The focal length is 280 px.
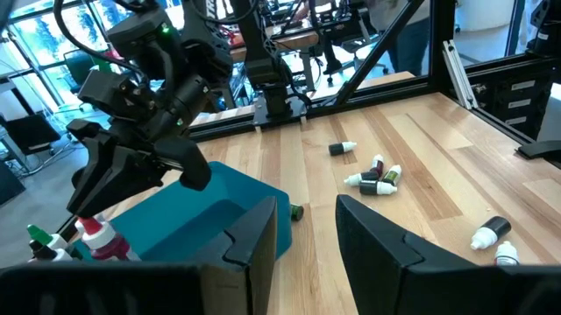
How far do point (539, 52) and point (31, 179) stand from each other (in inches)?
159.45

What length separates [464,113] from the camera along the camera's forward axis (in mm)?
523

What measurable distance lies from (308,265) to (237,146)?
0.360 m

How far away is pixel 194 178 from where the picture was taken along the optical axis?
0.930 feet

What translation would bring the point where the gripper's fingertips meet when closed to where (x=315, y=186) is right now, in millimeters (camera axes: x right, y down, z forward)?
(40, 22, 330)

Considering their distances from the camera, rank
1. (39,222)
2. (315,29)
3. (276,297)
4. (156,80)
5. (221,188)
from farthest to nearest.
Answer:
1. (39,222)
2. (315,29)
3. (221,188)
4. (156,80)
5. (276,297)

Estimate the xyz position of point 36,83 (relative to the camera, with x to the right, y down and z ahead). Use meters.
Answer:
(-3.281, -1.026, 3.748)

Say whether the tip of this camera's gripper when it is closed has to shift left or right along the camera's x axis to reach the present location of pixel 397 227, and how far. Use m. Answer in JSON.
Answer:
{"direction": "right", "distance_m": 0.021}

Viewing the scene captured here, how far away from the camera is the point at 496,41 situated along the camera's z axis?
3.107m

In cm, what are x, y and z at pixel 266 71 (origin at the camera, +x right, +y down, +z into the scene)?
(-3.2, -18.4, 58.5)

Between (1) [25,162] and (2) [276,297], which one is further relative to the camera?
(1) [25,162]

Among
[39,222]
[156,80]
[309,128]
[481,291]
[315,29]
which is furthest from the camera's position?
[39,222]

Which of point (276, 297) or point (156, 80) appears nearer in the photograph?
point (276, 297)

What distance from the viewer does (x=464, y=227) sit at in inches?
12.32

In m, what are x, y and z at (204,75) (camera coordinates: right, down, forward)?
(-0.103, -0.112, 0.376)

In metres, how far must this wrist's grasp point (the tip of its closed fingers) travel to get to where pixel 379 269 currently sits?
0.044

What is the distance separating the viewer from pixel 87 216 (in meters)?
0.276

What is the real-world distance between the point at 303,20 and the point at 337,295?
1.866 m

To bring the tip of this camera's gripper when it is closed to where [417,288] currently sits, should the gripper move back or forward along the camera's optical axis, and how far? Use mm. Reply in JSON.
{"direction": "back", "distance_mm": 56}

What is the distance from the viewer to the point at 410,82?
0.652 metres

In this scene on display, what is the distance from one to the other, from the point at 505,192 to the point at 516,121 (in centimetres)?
42.8

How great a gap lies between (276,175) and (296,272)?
204mm

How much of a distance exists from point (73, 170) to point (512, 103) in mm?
3613

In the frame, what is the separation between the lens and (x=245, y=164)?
1.788ft

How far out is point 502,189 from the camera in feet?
1.142

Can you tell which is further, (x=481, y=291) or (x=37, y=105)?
(x=37, y=105)

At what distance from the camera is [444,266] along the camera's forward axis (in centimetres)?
5.6
